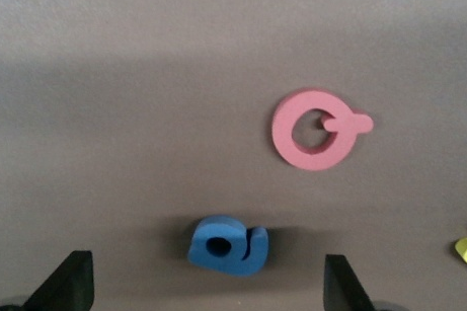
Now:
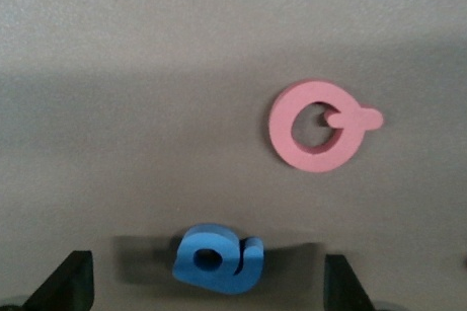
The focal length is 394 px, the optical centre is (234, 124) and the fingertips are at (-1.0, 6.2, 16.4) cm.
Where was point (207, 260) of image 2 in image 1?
[217, 246]
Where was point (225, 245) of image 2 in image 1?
[233, 234]
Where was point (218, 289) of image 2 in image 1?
[228, 272]
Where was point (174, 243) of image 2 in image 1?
[188, 231]
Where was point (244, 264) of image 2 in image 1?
[251, 251]
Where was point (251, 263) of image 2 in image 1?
[257, 250]
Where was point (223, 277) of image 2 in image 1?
[232, 261]
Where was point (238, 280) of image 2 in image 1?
[246, 264]
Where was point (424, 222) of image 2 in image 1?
[412, 213]
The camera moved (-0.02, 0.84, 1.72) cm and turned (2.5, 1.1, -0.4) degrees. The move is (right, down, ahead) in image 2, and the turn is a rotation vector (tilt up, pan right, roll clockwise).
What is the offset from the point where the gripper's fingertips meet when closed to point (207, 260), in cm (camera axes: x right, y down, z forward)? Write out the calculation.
In image 1: (217, 246)
Lens distortion: small
With the camera's turn undone = (217, 246) rotated by (-2.5, -1.1, 0.4) degrees = (208, 265)
Parallax in y = 265 - 260 = 5 px, too small to triangulate
Depth by eye: about 15.2 cm
Right of the camera = (x - centre x) * depth / focal length = (207 - 234) * 15.2 / 394 = -1.0 cm
Down from the camera = (y - centre y) * depth / focal length = (260 - 124) * 15.2 / 394 = 5.2 cm
Offset = (right, down, depth) - fingertips = (-1.0, 5.2, 15.2) - (-1.0, 6.2, 16.4) = (0.0, -1.0, -1.2) cm
Between the fingers? maybe
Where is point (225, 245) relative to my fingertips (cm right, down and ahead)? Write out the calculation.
In image 1: (233, 234)
Lens distortion: small
With the camera's turn undone = (233, 234) rotated by (-2.5, -1.1, 0.4) degrees = (225, 253)
Parallax in y = 253 - 245 = 8 px, too small to triangulate
Depth by eye: about 14.5 cm
Right of the camera = (x - centre x) * depth / focal length = (225 - 234) * 14.5 / 394 = -0.3 cm
Down from the camera = (y - centre y) * depth / focal length = (245 - 124) * 14.5 / 394 = 4.5 cm
Offset = (right, down, depth) - fingertips = (-0.3, 4.5, 14.5) - (-1.0, 6.2, 16.4) = (0.7, -1.7, -1.9) cm
Between the fingers? no
